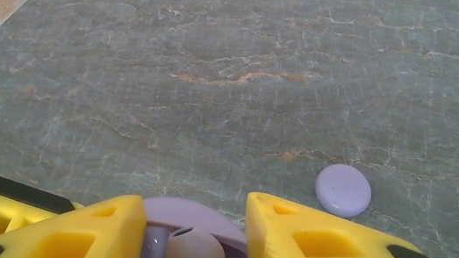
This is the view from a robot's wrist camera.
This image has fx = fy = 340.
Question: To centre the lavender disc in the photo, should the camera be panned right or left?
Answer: right

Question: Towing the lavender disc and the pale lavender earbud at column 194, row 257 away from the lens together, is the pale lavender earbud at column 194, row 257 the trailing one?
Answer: yes

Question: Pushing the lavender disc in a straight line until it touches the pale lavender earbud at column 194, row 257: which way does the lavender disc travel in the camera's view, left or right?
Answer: left

